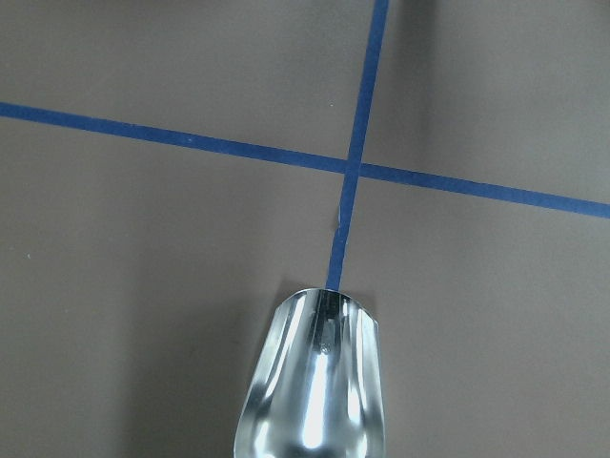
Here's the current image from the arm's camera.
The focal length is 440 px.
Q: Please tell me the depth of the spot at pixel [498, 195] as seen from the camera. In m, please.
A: About 0.317m from the camera.
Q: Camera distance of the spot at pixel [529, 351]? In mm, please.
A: Around 320mm.
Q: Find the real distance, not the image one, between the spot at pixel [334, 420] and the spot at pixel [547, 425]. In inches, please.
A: Roughly 6.4in in a straight line.
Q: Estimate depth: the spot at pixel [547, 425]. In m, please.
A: The camera is 0.321m from the spot at pixel [547, 425].
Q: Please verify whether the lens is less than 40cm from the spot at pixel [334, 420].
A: Yes
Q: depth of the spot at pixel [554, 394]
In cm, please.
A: 32.1cm.
